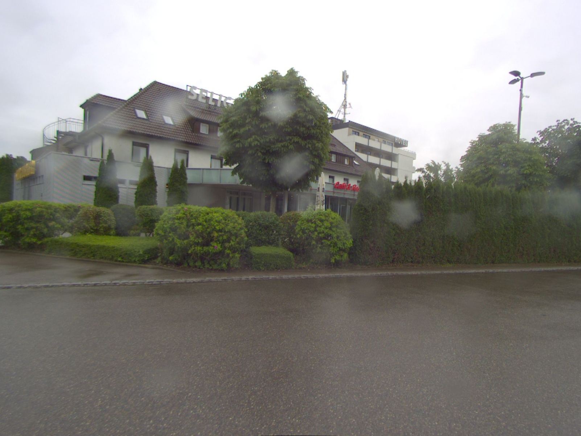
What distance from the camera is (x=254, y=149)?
46.6 feet

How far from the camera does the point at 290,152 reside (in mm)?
14343

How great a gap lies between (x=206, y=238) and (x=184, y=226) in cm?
91

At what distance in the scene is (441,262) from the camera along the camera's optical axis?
42.0ft

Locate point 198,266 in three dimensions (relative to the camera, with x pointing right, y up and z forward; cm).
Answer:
(-245, -125, 954)

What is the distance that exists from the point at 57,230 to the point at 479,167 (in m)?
18.5

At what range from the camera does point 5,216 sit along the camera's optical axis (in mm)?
10817

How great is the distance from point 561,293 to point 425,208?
27.9 feet

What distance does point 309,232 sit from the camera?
35.4 ft

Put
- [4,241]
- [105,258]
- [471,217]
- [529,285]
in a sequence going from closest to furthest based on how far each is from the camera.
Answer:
[105,258] < [4,241] < [471,217] < [529,285]

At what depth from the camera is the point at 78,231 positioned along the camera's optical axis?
1246cm

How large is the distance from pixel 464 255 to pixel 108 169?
55.1ft

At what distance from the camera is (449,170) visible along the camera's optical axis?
7898cm

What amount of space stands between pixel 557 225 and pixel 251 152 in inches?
540

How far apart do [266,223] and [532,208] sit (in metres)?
11.4

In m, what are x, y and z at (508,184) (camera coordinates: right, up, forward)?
(10.72, 1.57, 17.35)

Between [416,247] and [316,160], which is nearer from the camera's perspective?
[416,247]

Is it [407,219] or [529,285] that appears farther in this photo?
[529,285]

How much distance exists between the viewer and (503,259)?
14.2 metres

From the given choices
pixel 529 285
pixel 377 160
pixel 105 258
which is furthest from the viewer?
pixel 377 160

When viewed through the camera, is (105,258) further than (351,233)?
No

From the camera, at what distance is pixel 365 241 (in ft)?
37.9

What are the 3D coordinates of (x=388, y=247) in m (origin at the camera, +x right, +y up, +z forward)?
(3.29, -0.96, 11.94)
